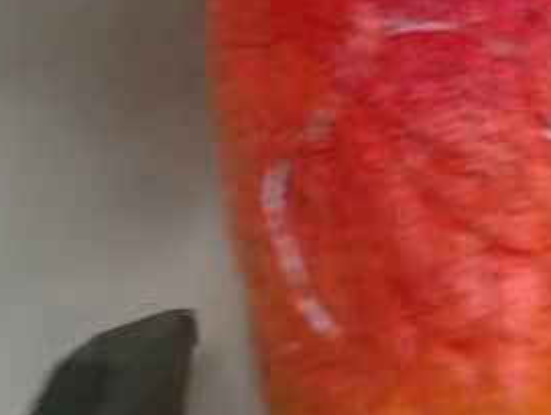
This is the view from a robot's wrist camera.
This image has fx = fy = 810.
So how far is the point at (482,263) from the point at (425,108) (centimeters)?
1.4 centimeters
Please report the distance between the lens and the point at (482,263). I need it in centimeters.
6.3 centimeters
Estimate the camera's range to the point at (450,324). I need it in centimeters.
6.2 centimeters
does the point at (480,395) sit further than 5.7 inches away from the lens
No
